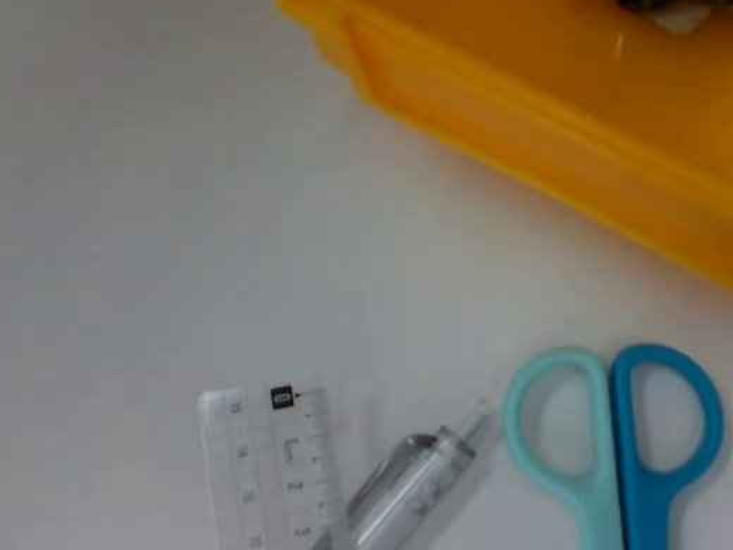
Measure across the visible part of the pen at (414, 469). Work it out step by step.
True size ~ 1.7 cm
Edges: (392, 448), (443, 497)
Size in the image = sqrt((443 - 392)**2 + (497 - 448)**2) = 71 px
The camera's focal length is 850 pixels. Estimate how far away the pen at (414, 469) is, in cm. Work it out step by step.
Depth = focal length * true size / size in the image = 850 * 1.7 / 71 = 20.4 cm
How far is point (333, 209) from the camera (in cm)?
23.4
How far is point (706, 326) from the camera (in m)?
0.22
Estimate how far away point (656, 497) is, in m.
0.21
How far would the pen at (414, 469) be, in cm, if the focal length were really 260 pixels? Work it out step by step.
Depth = focal length * true size / size in the image = 260 * 1.7 / 71 = 6.2 cm
